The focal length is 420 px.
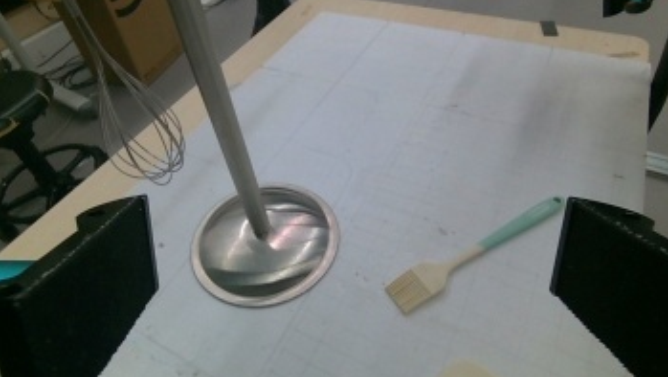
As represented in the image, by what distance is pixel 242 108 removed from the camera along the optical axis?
565 millimetres

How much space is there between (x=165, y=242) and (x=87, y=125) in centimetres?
147.3

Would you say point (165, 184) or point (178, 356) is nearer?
point (178, 356)

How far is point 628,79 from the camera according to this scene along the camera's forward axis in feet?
1.801

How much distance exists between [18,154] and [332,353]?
1.185m

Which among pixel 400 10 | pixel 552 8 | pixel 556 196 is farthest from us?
pixel 552 8

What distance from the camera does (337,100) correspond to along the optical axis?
560 mm

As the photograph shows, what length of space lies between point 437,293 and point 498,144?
0.211 metres

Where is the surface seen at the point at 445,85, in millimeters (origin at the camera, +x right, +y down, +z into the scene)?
(148, -139, 566)

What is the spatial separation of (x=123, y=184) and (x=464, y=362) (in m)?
0.413

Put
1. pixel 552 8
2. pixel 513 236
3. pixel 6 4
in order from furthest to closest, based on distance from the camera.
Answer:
pixel 6 4
pixel 552 8
pixel 513 236

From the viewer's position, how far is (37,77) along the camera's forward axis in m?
1.056

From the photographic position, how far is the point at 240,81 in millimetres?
610

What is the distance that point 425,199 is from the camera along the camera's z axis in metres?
0.436

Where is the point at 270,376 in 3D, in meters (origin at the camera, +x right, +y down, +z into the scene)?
(-0.050, 0.149, 0.326)

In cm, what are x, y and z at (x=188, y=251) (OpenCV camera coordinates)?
(-14.7, 6.4, 41.2)

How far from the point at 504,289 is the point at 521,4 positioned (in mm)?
1967

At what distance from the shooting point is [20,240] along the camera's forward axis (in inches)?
17.80

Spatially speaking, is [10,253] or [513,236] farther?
[10,253]

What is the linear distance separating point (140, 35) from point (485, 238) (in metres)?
1.702

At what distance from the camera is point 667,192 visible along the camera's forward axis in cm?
120.4

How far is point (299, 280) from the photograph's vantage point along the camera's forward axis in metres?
0.378

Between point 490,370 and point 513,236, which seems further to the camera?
point 513,236
